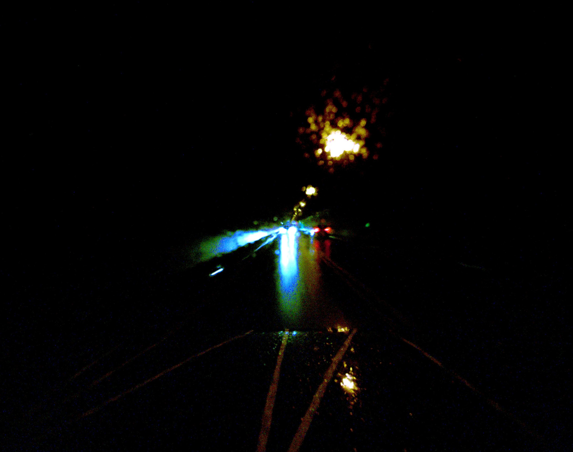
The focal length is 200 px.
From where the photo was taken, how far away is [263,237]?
84.7 ft

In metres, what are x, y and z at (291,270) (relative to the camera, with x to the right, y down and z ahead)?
(0.12, 1.56, 7.42)

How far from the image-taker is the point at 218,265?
8.01m

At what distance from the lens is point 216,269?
7283 millimetres

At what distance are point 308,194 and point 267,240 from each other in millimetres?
6819

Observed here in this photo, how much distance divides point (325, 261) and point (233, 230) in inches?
257

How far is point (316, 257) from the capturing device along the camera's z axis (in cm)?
1025

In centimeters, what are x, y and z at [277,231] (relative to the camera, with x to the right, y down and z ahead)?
(-267, 84, 5105)

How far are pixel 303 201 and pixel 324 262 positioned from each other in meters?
20.0

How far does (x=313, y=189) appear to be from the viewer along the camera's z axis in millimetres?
19357

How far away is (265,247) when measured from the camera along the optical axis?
1563cm

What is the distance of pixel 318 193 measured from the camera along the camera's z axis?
75.7 feet

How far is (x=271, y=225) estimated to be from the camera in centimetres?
3975

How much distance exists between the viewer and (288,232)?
37.2m

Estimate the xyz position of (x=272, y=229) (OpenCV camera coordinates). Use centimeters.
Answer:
(-308, 33, 4186)
